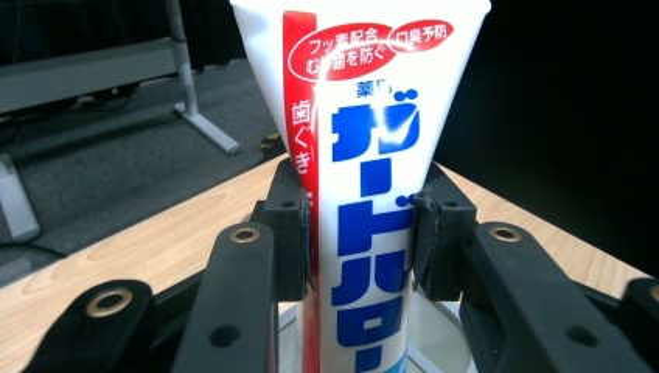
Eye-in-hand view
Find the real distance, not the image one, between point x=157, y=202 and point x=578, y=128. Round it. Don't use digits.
one hundred twenty-four centimetres

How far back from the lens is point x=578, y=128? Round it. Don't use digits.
fifty-six centimetres

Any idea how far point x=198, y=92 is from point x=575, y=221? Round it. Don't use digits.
one hundred eighty-four centimetres

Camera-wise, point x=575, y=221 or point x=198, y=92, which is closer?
point x=575, y=221

